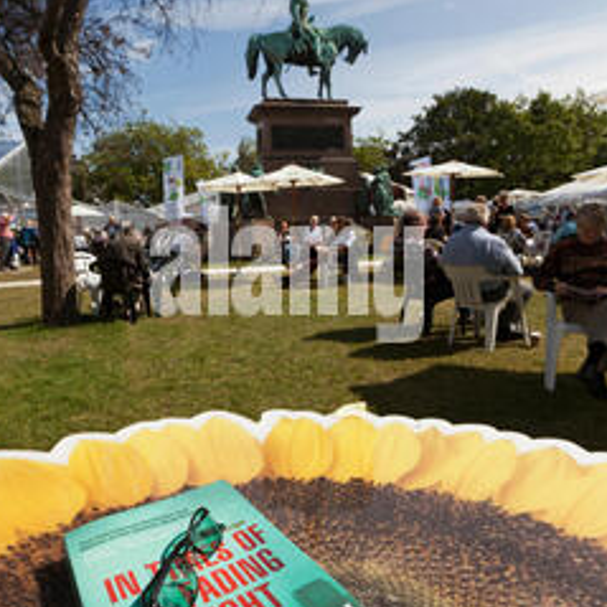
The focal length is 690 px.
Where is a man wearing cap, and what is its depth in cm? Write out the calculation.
Pixel: (593, 288)
Opposite edges: (585, 206), (600, 397)
Apparent size = √((600 − 585)² + (397 − 206)²) = 192 px
Physical size ≈ 134.5 cm
Distance = focal length × physical size / apparent size = 690 × 134.5 / 192 = 483.4 cm
